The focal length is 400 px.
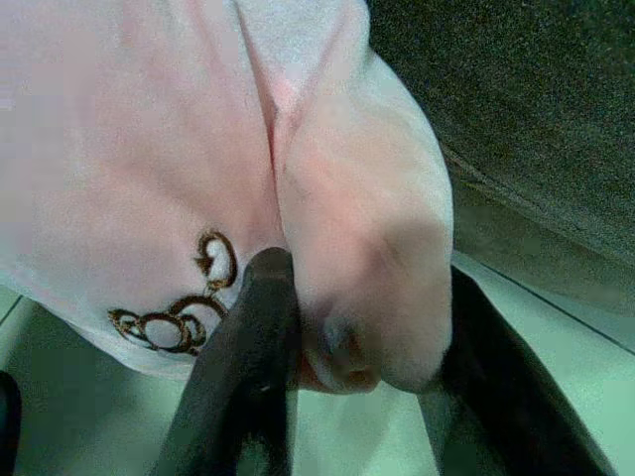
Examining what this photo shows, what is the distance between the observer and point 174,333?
0.105m

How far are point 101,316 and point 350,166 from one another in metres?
0.084

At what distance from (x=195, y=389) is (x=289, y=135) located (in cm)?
5.2

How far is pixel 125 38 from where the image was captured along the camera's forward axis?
0.280 ft

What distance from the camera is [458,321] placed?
0.062 meters

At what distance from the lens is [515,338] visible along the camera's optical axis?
6.2 cm

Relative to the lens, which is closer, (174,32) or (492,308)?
(492,308)

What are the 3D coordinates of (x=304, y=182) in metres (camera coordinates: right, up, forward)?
(-0.003, 0.010, 0.077)

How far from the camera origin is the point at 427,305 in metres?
0.062

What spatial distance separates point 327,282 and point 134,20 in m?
0.069

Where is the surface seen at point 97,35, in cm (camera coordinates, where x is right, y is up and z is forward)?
(-4.7, 4.2, 8.5)

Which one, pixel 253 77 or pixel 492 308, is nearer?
pixel 492 308

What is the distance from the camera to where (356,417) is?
1.154ft

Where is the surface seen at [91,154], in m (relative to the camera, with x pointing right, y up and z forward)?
(-0.051, 0.018, 0.090)

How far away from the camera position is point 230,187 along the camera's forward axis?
9.4cm

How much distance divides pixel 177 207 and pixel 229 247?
0.016 m

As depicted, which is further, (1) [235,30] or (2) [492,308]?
(1) [235,30]

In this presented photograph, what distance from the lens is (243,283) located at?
78 mm

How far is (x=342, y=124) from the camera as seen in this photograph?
0.076 meters

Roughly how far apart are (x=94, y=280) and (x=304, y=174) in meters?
0.064

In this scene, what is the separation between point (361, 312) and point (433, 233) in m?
0.017
